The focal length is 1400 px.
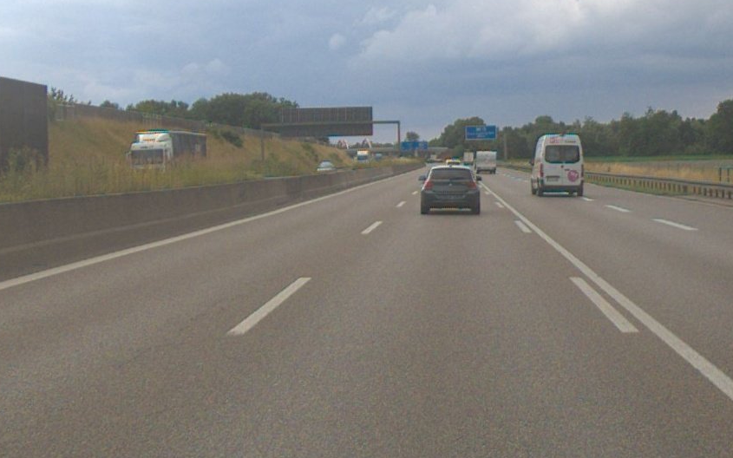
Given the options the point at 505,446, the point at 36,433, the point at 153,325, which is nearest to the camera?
the point at 505,446

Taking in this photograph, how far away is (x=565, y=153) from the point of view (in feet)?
197

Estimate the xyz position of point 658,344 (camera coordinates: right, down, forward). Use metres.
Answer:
(2.50, 0.95, 11.87)

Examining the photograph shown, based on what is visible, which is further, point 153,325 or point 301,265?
point 301,265

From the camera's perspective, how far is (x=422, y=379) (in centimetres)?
1007

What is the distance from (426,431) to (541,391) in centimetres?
164

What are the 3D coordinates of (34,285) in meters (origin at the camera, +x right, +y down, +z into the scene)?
(-4.17, 0.68, 18.18)

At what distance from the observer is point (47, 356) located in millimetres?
11595

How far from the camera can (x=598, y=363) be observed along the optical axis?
34.9ft

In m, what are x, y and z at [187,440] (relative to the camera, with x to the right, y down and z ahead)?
(-0.98, 1.12, 7.98)

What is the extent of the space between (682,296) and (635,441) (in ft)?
28.6

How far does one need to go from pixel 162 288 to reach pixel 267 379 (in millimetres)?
7752

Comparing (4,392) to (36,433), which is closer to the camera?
(36,433)

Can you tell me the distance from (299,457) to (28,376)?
364 cm

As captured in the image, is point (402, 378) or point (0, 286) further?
point (0, 286)

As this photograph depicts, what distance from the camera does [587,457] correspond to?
7.38m

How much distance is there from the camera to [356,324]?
13.5m

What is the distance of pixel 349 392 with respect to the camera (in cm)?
952

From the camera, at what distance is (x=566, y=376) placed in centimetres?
1018

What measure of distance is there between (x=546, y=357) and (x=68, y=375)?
366 cm

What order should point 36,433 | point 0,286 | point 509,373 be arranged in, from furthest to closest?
1. point 0,286
2. point 509,373
3. point 36,433

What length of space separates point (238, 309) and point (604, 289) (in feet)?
15.5

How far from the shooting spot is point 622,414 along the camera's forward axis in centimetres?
864
